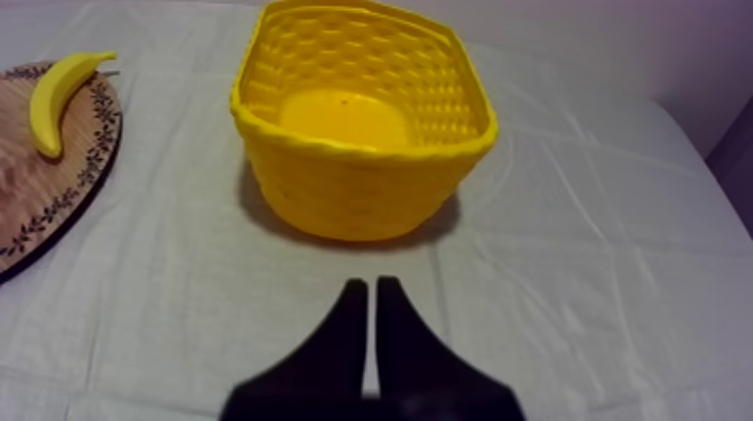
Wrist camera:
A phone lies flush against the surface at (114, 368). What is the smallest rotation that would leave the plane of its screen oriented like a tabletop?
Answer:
0°
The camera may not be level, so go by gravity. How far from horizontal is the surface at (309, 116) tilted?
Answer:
3°
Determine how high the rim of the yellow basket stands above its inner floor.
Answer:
4.1 in
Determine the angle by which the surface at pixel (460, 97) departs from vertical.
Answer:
8°
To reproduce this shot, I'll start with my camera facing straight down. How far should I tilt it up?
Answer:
43°
